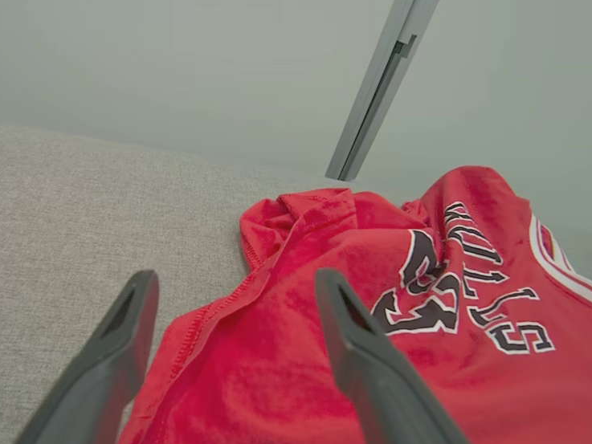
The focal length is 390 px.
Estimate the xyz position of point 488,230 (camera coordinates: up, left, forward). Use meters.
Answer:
(-0.008, -0.160, 0.349)

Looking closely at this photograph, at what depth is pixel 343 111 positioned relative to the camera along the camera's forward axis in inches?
27.67

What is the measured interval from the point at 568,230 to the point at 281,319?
19.48 inches

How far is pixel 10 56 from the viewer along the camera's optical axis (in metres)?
0.547

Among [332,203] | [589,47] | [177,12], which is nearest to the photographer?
[332,203]

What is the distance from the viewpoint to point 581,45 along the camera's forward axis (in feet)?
2.390

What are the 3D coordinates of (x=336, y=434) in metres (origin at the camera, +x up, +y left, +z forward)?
(-0.086, -0.017, 0.155)

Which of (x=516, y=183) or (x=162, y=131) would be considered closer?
(x=162, y=131)

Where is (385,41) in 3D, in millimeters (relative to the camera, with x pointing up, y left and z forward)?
(283, -139, 656)

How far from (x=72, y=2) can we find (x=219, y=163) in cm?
37.3

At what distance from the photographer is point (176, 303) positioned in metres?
0.210

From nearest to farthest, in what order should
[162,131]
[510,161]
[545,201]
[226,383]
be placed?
[226,383] → [162,131] → [510,161] → [545,201]

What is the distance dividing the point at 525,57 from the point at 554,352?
0.624 metres

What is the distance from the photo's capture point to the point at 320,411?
0.162 m

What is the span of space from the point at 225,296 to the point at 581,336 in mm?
249

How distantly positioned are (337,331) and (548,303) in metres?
0.283

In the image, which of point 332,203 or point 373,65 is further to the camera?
point 373,65

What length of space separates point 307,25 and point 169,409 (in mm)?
600

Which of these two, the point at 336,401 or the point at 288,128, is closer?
the point at 336,401

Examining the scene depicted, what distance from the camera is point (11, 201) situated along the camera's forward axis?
0.247m

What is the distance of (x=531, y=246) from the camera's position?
36.3 centimetres

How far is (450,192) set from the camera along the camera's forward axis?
0.370 m

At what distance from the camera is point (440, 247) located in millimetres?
305
